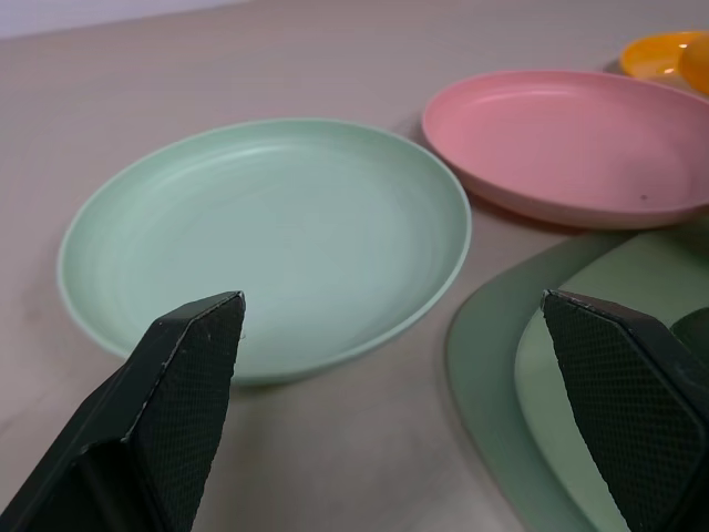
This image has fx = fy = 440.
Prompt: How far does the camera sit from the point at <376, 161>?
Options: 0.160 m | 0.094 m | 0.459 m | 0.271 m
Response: 0.271 m

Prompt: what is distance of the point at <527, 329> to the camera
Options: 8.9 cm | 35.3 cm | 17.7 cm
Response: 17.7 cm

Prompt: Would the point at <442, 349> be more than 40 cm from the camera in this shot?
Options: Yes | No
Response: No

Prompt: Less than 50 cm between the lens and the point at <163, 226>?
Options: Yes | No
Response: Yes

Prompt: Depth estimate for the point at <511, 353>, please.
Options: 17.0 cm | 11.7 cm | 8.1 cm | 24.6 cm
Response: 17.0 cm

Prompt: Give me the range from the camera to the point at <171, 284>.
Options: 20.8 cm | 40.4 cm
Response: 20.8 cm

